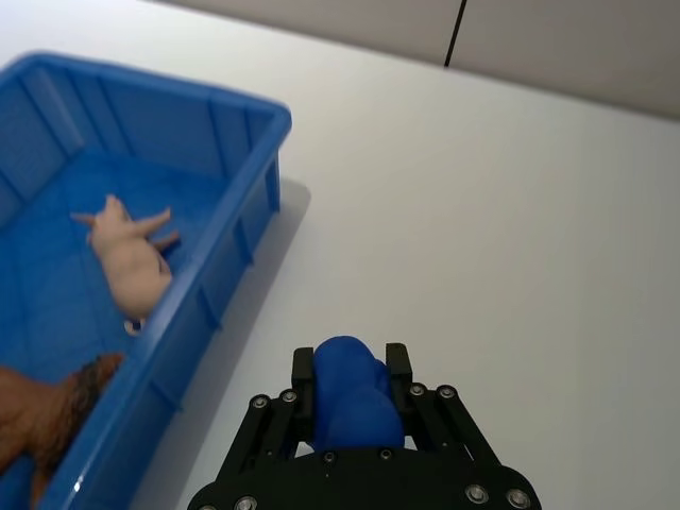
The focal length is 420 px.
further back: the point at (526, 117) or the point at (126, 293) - the point at (526, 117)
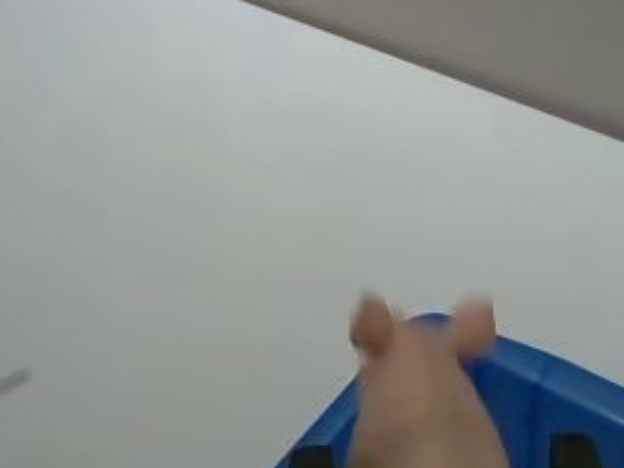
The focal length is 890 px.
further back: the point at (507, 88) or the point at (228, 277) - the point at (507, 88)
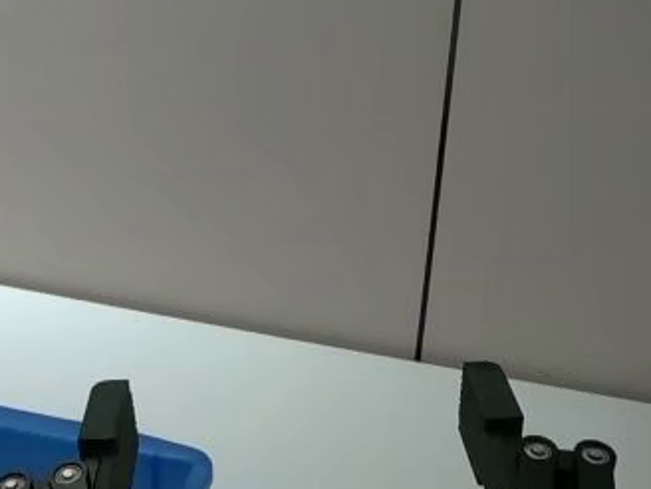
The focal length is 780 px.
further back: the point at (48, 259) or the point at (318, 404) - the point at (48, 259)
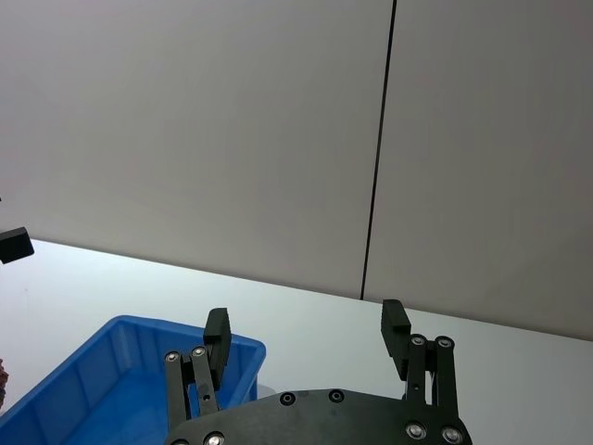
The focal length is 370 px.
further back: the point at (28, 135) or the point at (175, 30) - the point at (28, 135)
